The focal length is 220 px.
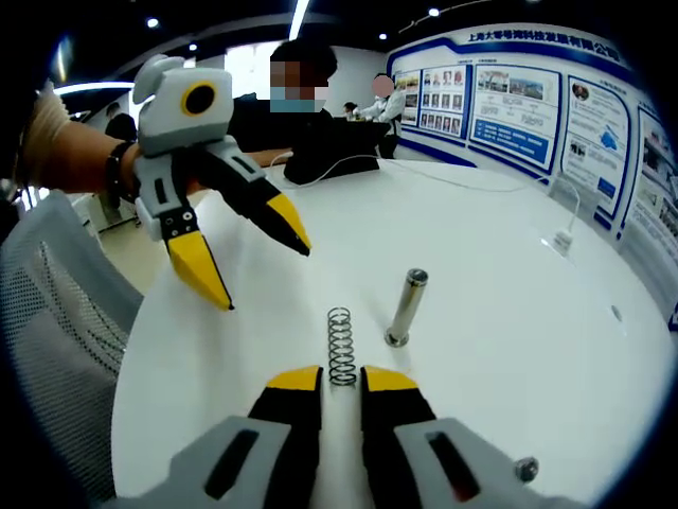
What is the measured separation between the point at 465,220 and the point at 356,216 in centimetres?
17.2

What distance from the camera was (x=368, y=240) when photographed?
0.243m

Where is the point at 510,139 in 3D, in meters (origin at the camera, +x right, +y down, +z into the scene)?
(1.701, -1.254, 1.531)

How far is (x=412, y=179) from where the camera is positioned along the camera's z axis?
0.454 meters

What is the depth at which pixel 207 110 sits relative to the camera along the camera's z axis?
108 millimetres

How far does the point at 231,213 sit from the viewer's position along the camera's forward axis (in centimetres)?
29.8

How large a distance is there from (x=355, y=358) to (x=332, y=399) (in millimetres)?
31

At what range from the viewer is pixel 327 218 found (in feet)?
0.926

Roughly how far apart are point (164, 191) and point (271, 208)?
0.251 ft

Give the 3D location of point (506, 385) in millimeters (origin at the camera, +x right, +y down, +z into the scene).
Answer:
(113, 85, 105)

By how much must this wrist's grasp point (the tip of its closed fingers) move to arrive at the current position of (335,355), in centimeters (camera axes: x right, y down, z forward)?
(-0.9, -0.3, 0.8)

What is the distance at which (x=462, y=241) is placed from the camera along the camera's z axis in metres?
0.250

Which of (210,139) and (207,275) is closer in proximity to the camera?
(207,275)

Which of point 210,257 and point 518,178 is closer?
point 210,257

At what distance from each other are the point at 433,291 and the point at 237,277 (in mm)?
176

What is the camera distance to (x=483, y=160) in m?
2.005

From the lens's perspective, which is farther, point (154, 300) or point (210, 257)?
point (154, 300)

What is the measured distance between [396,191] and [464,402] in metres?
0.354

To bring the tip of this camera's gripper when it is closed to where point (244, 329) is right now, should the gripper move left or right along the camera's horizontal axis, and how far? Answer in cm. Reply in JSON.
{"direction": "left", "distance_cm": 7.5}

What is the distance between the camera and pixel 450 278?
0.195 m

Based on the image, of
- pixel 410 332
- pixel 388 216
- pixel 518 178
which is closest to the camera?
pixel 410 332

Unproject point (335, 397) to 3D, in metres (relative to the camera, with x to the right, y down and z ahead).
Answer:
(-0.005, 0.077, 0.111)

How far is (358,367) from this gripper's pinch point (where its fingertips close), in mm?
6

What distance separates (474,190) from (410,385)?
0.517 m

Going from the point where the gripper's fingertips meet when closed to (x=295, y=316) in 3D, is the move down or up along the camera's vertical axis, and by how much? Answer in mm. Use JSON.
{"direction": "up", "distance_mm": 22}

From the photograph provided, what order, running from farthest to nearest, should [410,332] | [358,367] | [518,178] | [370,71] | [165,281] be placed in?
[370,71] → [518,178] → [165,281] → [410,332] → [358,367]

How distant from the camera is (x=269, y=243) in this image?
0.765ft
